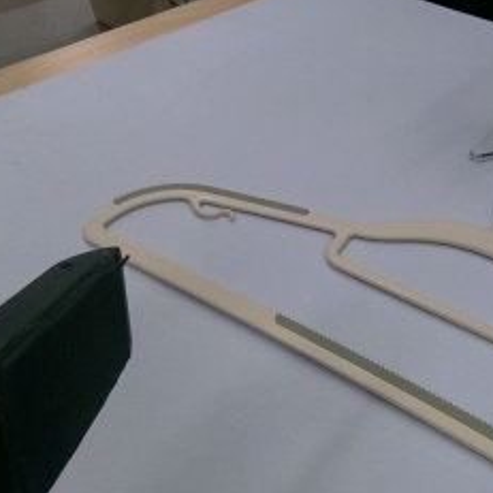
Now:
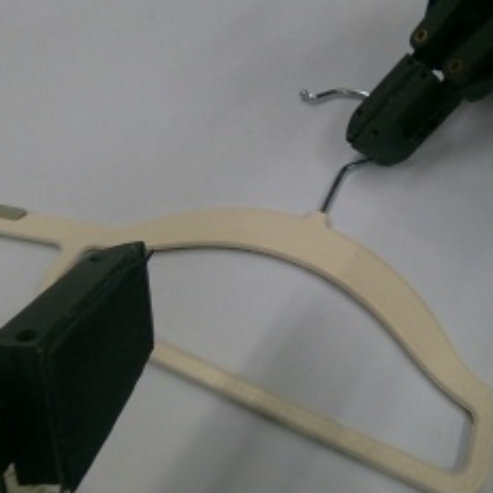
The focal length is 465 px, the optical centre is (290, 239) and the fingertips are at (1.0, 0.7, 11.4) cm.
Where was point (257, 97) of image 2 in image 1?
[440, 153]
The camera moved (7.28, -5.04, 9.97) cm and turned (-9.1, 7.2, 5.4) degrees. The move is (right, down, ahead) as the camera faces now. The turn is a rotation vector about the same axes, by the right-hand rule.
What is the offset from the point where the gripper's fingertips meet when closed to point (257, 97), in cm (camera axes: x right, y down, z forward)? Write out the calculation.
Match in image 1: (440, 153)
Lens distortion: small
Corrected for the turn = (440, 153) rotated by (9.1, -7.2, -5.4) degrees = (371, 66)
Parallax in x = 371 − 257 = 114 px
Pixels from centre = 371 − 290 = 81 px
Depth = (focal length × move right − pixels from centre × move ahead) / parallax = (465 × 7.28 − 81 × 9.97) / 114 = (3385.2 − 807.57) / 114 = 2577.63 / 114 = 22.6 cm
Right of the camera = (x − centre x) × depth / focal length = (257 − 290) × 22.6 / 465 = -1.6 cm
Down from the camera = (y − centre y) × depth / focal length = (97 − 239) × 22.6 / 465 = -6.9 cm
Offset = (right, down, depth) − fingertips = (-1.6, -6.9, 22.6) − (1.0, 0.7, 11.4) = (-2.6, -7.6, 11.2) cm
If I closed now, would that point be between the fingertips? no
